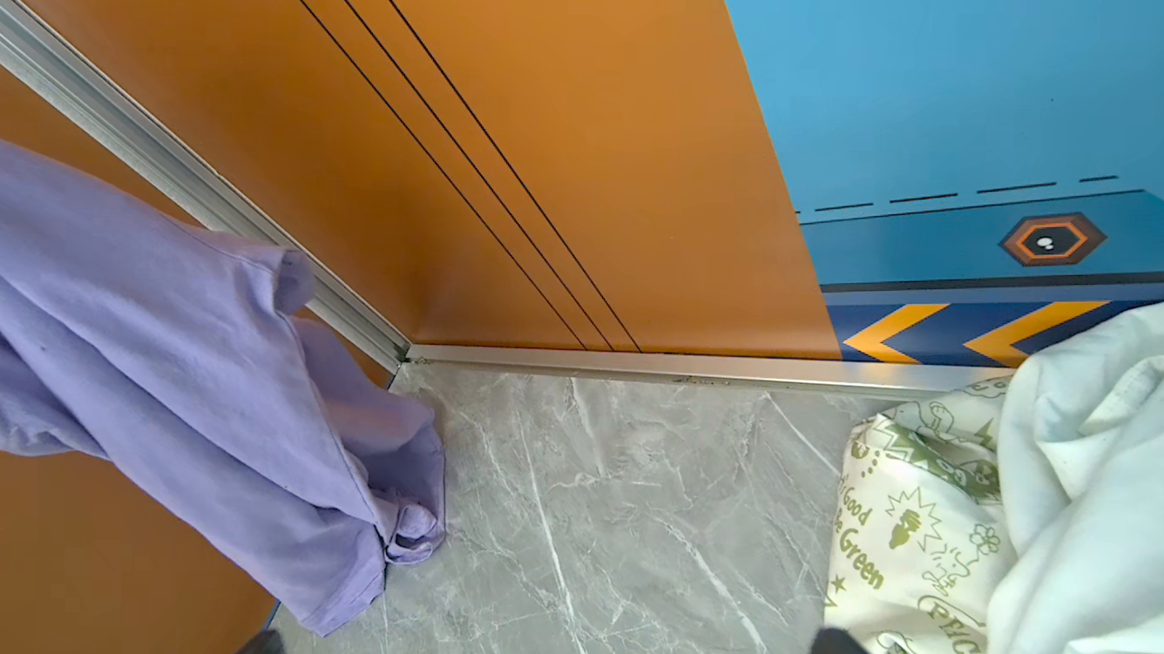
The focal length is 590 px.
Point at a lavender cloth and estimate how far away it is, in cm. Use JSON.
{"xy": [93, 327], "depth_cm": 30.1}
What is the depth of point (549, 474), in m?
0.588
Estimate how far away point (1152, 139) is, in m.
0.283
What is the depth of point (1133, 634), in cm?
23.4
